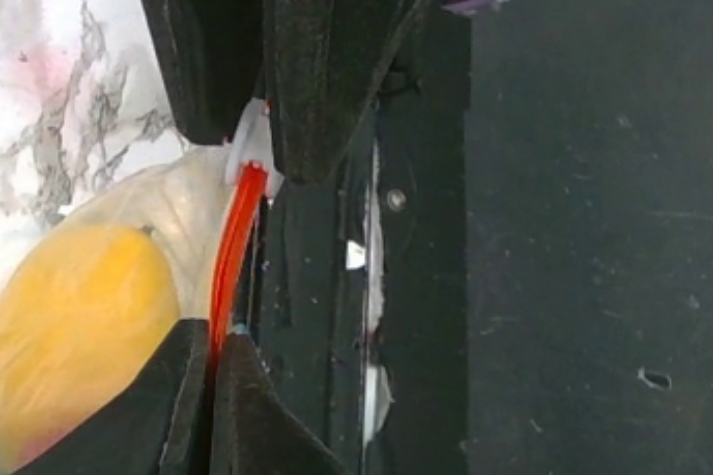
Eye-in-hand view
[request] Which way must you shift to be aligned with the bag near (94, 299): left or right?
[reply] Left
